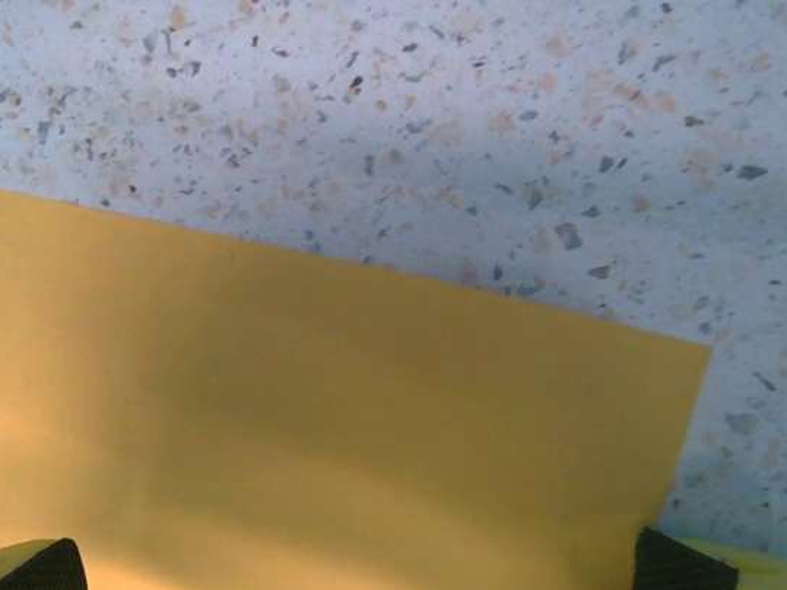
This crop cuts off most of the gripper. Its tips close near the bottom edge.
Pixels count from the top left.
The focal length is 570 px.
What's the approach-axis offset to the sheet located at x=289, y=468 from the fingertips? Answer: 1.7 cm
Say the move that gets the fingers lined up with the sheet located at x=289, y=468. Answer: 1.2 cm to the left, then 0.7 cm up
